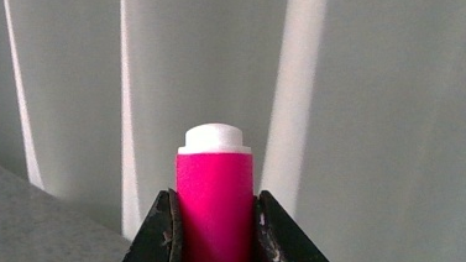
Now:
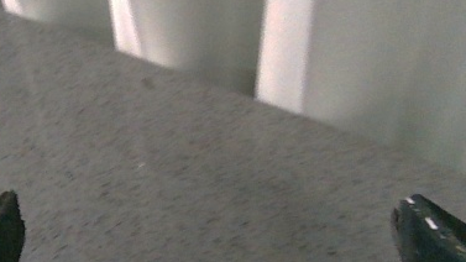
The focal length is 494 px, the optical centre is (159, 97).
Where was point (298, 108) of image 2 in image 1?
out of view
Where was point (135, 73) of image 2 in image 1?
out of view
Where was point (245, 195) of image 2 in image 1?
out of view
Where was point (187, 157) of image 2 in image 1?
out of view
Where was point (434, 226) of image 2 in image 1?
on the gripper
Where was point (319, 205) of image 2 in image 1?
out of view
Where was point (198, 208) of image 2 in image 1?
out of view
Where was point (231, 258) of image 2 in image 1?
out of view
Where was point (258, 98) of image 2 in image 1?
out of view
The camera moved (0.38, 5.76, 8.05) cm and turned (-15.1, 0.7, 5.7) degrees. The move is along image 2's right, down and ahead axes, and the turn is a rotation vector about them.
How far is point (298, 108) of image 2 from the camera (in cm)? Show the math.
Match in image 1: out of view, so can't triangulate
Depth ≈ 38.5 cm
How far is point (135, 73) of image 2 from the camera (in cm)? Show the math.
Match in image 1: out of view, so can't triangulate
Depth ≈ 45.9 cm
